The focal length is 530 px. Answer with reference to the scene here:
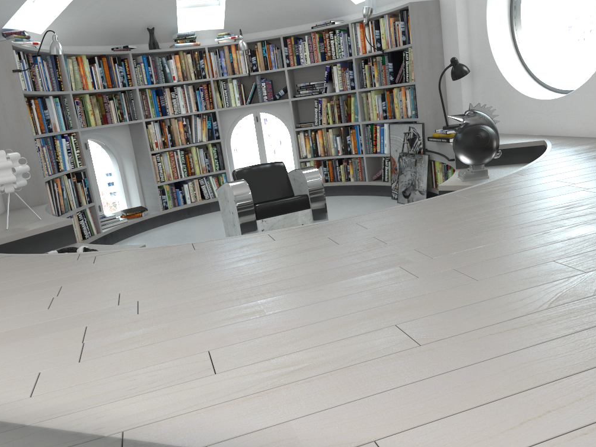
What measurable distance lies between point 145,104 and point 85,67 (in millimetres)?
829

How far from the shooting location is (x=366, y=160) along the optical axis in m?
6.33

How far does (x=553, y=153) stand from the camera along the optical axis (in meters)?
3.52

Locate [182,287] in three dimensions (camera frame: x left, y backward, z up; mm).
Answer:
(414, -1893, -230)

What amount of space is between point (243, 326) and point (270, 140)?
3094 centimetres

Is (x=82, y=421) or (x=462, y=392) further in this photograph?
(x=82, y=421)

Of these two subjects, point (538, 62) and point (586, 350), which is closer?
point (586, 350)

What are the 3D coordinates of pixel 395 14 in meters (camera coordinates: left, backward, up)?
(-1.06, -5.63, 2.27)

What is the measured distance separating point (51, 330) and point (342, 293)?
3.02ft

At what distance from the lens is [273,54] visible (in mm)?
6458

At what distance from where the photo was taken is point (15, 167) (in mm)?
3526

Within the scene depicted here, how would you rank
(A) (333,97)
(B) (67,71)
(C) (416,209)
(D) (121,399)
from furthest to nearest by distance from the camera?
1. (A) (333,97)
2. (B) (67,71)
3. (C) (416,209)
4. (D) (121,399)

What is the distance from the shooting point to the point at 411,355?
1.21m

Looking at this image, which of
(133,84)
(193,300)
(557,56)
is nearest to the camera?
(193,300)

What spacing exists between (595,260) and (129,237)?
5.23 metres

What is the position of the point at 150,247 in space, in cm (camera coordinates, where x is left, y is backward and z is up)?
(71, -253, -11)

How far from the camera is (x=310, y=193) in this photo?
4643mm

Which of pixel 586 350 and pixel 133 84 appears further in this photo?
pixel 133 84

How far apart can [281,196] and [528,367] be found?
3.97 meters

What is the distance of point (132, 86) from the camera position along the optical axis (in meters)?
6.03

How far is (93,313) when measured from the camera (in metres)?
1.76

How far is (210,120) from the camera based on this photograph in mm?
6573

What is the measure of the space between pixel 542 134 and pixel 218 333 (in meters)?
3.93
